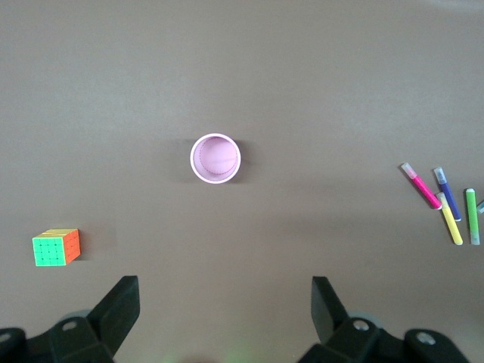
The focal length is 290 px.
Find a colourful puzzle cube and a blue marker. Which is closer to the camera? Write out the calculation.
Colourful puzzle cube: pixel (56, 247), depth ≈ 57.5 cm
Blue marker: pixel (439, 172), depth ≈ 63.9 cm
Depths: 57.5 < 63.9
Closer: colourful puzzle cube
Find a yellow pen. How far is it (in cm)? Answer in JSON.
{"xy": [446, 211], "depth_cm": 65.2}
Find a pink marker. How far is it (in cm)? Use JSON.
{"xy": [417, 181], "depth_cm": 63.5}
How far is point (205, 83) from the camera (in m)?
0.59
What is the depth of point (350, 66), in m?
0.60
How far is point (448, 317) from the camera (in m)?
0.70
